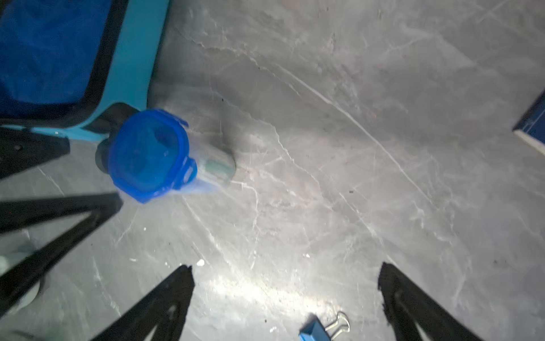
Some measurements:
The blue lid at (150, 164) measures 8.6 centimetres across.
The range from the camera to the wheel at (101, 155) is 30.4 centimetres.
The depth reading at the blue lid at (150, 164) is 19.3 centimetres.
